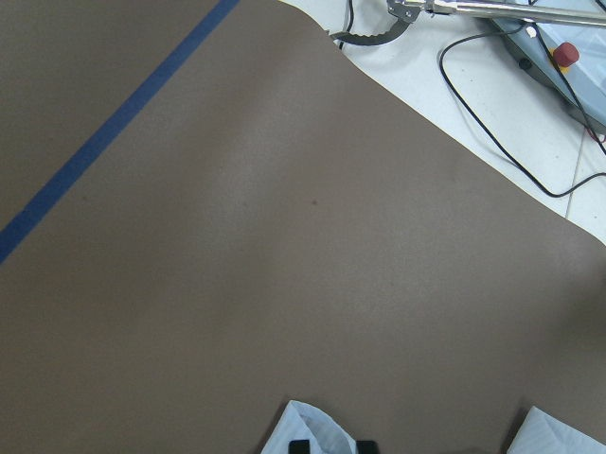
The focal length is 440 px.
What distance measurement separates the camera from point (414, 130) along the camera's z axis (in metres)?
0.329

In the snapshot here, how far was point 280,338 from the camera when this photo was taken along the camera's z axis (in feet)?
0.798

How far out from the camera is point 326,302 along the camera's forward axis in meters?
0.260

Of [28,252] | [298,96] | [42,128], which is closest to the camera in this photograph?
[28,252]

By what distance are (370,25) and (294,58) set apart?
235mm

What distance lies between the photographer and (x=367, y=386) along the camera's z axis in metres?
0.253

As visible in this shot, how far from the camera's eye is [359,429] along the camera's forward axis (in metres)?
0.243

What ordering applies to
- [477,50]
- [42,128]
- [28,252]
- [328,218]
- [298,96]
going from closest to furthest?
[28,252] → [42,128] → [328,218] → [298,96] → [477,50]

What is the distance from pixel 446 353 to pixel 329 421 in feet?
0.300

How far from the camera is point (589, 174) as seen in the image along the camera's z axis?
560 millimetres

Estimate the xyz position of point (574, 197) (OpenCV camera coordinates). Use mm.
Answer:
(329, -39, 535)

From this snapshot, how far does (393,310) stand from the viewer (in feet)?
0.901

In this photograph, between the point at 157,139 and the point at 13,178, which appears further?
the point at 157,139

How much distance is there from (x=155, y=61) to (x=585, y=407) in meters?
0.368

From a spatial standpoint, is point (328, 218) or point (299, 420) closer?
point (299, 420)

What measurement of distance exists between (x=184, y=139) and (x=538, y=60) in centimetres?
49.3

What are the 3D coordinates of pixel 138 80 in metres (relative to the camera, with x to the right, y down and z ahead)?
(-0.097, -0.088, 0.260)

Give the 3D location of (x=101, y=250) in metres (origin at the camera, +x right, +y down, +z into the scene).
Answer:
(-0.102, 0.010, 0.224)

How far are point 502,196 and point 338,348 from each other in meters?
0.185

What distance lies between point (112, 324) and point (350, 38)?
1.233 feet

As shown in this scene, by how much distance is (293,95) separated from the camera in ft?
0.978

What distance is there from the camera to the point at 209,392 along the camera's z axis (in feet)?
0.727

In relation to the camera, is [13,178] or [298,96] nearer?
[13,178]
